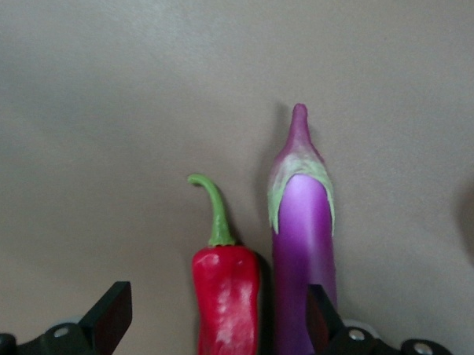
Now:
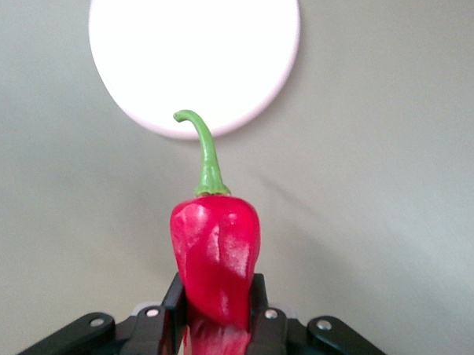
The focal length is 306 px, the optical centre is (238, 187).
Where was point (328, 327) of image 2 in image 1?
on the gripper
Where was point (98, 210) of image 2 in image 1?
out of view
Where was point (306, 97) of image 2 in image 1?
out of view
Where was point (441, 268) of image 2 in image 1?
out of view
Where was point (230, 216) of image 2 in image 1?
moved
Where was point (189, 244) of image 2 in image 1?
moved
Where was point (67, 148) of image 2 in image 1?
out of view
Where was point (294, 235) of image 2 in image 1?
out of view
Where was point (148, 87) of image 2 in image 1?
out of view
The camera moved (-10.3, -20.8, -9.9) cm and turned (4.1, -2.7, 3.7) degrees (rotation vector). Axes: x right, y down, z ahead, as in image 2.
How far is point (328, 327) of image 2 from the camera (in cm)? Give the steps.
Same point in image 1: it moves with the camera, so can't triangulate
Estimated depth ≈ 10.8 cm
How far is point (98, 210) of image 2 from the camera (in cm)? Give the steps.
Same point in image 1: out of view, so can't triangulate
Estimated depth ≈ 32.7 cm
